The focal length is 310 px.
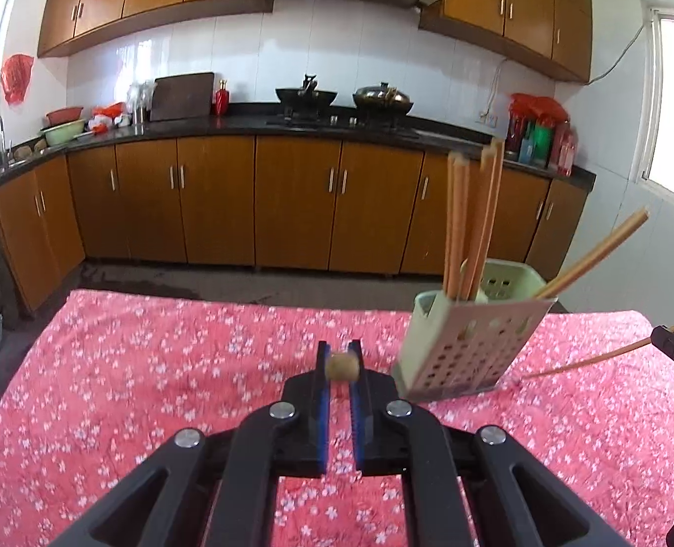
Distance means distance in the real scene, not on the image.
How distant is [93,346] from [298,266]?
4.285 feet

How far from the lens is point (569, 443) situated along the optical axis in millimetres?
239

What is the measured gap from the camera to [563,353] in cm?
37.6

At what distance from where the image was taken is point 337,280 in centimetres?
163.6

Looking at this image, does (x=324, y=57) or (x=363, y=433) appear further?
(x=324, y=57)

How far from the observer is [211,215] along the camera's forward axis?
1388mm

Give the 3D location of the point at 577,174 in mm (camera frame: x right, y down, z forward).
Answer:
(1554, -648, 1450)

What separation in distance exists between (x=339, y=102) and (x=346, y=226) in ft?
2.703

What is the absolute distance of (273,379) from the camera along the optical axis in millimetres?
306

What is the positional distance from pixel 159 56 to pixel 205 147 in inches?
39.99

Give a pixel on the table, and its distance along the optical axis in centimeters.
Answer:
(141, 378), 26.9 centimeters

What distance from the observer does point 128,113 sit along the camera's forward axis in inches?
56.61

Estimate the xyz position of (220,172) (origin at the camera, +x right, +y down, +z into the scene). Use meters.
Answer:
(-0.535, -0.465, 1.278)

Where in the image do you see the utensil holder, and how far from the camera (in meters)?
[469, 343], 0.253 meters

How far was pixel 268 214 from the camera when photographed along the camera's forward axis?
141.3cm

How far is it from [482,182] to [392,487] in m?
0.245

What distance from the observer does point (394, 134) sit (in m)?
1.316

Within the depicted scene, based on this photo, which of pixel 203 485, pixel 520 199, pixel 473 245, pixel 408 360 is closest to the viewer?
pixel 203 485

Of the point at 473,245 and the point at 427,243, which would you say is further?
the point at 427,243
